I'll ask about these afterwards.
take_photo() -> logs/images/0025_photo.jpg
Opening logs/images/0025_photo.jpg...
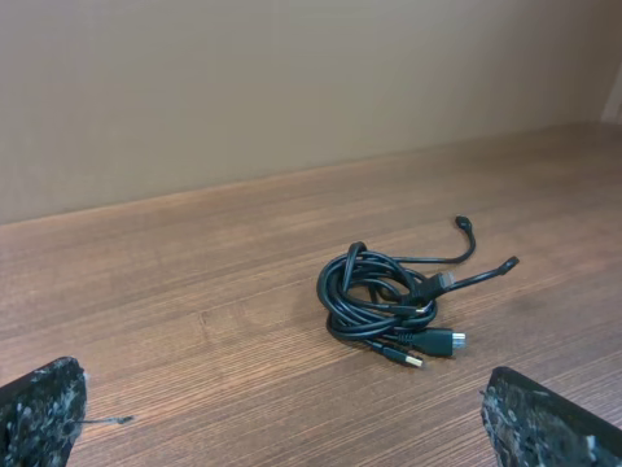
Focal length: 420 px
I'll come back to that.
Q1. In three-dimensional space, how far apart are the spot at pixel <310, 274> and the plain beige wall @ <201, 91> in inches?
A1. 12.2

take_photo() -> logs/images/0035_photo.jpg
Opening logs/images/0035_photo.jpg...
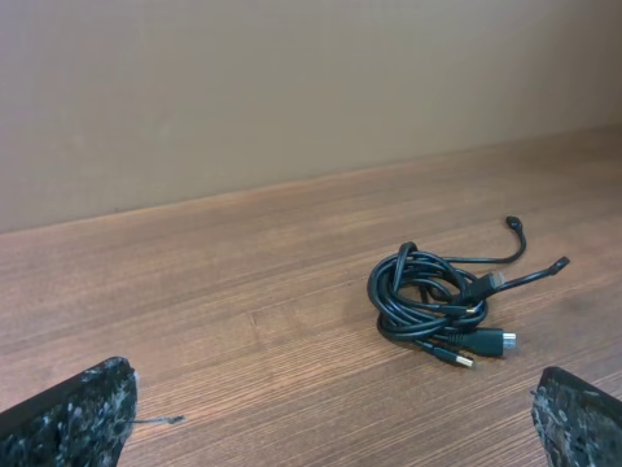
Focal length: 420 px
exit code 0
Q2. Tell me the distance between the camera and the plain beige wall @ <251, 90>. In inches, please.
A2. 22.9

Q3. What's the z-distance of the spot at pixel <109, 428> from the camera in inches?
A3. 3.5

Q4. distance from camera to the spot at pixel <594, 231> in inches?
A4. 19.0

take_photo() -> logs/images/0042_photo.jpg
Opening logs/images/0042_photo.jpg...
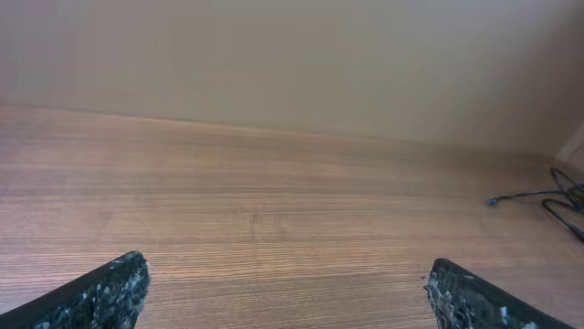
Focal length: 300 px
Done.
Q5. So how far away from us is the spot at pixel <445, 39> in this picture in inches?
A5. 24.6

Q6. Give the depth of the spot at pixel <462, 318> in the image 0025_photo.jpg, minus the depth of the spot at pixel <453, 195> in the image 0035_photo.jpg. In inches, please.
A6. -8.0

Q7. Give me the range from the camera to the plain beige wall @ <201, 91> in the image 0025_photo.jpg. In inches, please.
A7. 22.4

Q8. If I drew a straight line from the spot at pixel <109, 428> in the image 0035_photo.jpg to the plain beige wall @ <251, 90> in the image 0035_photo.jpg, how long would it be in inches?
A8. 21.6

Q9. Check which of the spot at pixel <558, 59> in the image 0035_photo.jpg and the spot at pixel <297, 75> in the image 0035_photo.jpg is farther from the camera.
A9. spot at pixel <558, 59> in the image 0035_photo.jpg

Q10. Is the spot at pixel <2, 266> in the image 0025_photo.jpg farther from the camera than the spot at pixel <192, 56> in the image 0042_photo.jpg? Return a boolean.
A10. False

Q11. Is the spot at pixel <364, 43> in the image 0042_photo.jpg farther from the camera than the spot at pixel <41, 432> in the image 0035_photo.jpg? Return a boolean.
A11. True

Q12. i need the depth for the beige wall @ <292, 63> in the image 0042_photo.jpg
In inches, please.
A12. 22.9

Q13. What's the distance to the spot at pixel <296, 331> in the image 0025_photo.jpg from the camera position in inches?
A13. 14.4

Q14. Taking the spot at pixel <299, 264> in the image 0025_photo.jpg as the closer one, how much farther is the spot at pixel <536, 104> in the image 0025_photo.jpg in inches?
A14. 15.8

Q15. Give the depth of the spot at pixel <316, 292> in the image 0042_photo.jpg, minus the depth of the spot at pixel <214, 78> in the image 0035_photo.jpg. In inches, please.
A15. -10.2

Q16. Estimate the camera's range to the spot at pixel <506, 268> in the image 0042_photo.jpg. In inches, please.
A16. 15.5

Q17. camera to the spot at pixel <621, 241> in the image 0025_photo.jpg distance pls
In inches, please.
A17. 19.7

